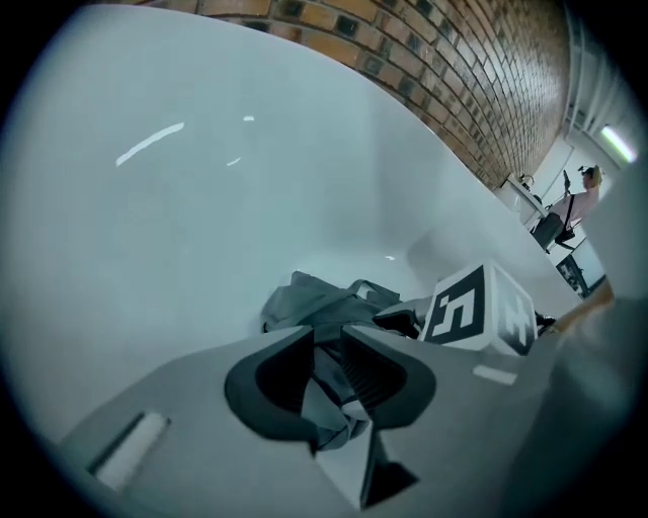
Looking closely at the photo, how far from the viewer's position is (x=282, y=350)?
6.8 centimetres

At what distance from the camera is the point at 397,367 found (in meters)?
0.056

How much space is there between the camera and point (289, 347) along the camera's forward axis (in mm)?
73

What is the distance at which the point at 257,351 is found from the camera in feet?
0.201

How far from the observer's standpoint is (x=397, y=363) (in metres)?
0.057

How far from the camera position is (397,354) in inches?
2.50
